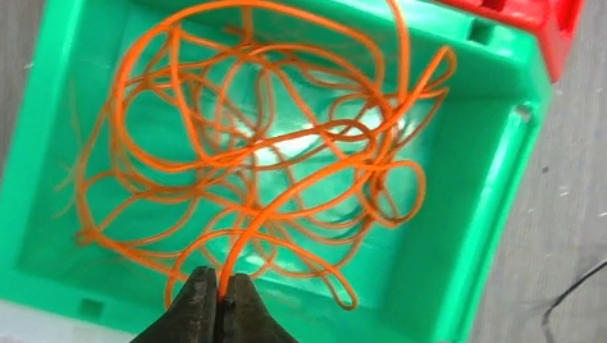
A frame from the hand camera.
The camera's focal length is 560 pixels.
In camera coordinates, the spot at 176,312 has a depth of 10.6 centimetres.
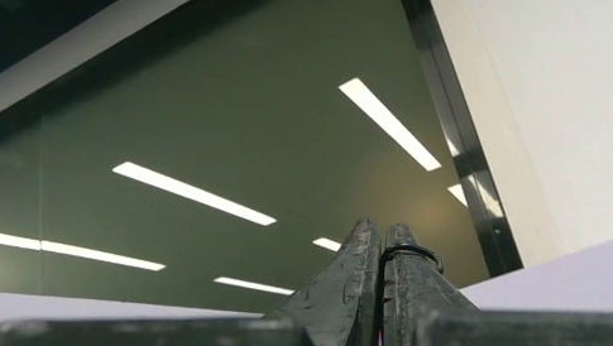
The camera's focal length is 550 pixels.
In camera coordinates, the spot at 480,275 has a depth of 88.5 centimetres.
